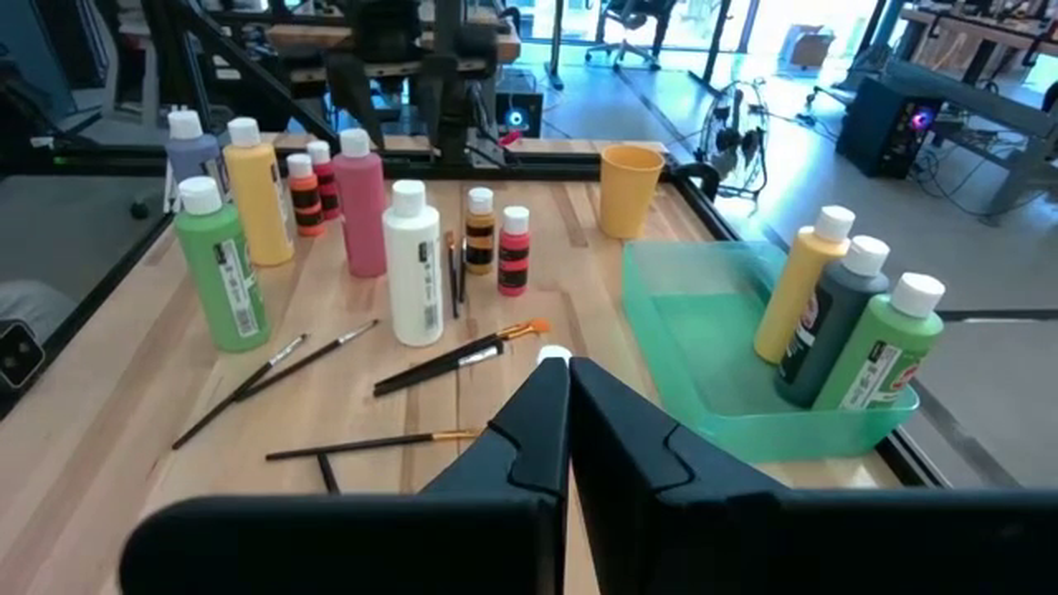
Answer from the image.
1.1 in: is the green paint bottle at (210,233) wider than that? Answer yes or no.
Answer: Yes.
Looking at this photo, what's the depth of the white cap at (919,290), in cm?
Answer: 36.9 cm or so.
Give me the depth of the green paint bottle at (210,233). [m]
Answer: 0.431 m or so.
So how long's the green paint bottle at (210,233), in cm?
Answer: Roughly 16.5 cm at its longest.
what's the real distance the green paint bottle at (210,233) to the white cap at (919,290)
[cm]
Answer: Just about 53.6 cm.
